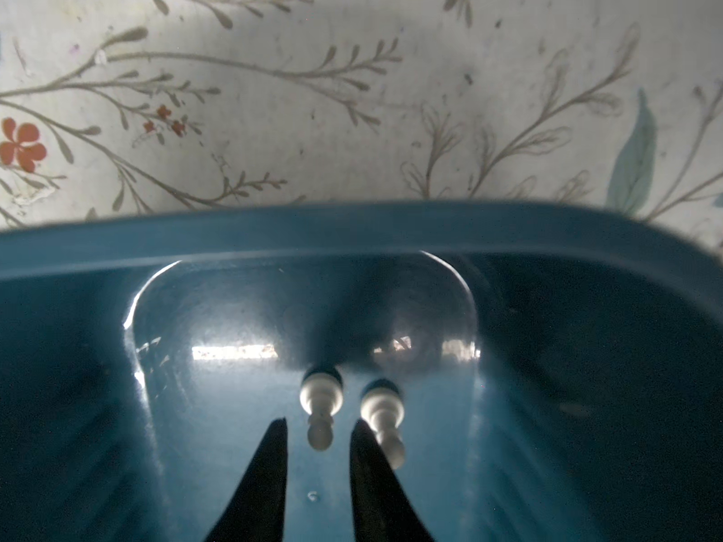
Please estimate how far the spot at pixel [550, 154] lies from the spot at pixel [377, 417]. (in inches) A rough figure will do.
4 inches.

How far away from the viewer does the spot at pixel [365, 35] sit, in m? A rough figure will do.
0.09 metres.

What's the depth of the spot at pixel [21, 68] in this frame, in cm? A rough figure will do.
8 centimetres.

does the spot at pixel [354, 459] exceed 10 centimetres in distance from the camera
No.

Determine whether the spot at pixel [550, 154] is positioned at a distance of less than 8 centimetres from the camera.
No.

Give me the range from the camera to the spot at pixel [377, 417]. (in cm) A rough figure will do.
11 centimetres.

